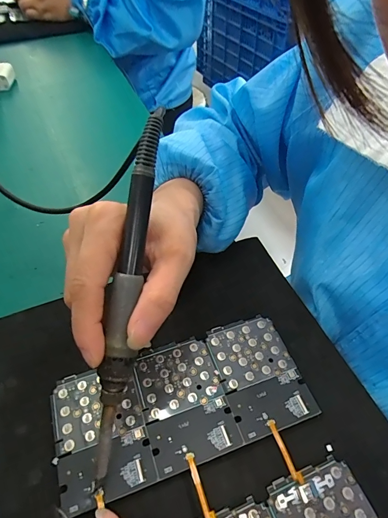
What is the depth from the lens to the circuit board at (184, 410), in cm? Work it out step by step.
Edges: (160, 351), (201, 463)
Real span parallel to the image plane ≈ 8.1 cm
Span in the image = √((201 - 160)² + (463 - 351)²) = 119 px
Focal length ≈ 340 px
Distance from the camera = focal length × real span / span in the image = 340 × 8.1 / 119 = 23.1 cm
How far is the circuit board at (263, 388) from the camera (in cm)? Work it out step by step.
Edges: (238, 322), (283, 429)
Real span parallel to the image plane ≈ 8.3 cm
Span in the image = √((283 - 238)² + (429 - 322)²) = 116 px
Distance from the camera = focal length × real span / span in the image = 340 × 8.3 / 116 = 24.3 cm
